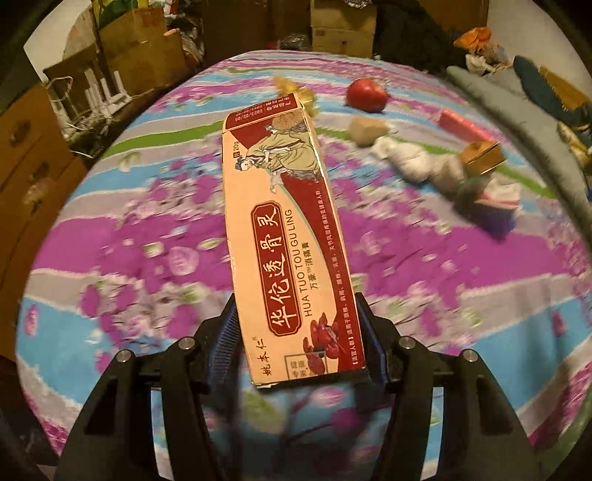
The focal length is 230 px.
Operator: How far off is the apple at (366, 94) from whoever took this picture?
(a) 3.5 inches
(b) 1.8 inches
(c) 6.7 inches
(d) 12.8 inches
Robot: (d)
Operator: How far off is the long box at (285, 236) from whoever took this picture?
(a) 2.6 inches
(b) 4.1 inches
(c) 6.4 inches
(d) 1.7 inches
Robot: (b)
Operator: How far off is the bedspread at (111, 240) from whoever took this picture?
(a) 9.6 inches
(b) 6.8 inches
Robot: (b)
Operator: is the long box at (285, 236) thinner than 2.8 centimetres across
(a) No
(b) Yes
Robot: (a)
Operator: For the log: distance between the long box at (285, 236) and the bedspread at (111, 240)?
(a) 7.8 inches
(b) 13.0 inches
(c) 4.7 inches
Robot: (a)
